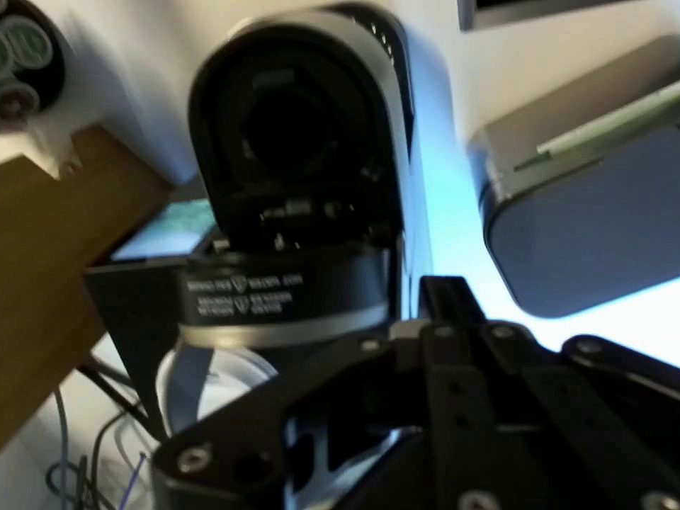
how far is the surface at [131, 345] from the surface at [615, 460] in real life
roughly 13 in
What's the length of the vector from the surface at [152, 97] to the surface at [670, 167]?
roughly 21 in
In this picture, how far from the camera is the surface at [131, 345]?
roughly 14 in
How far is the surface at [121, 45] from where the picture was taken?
roughly 23 in
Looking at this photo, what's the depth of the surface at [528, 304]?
roughly 16 in
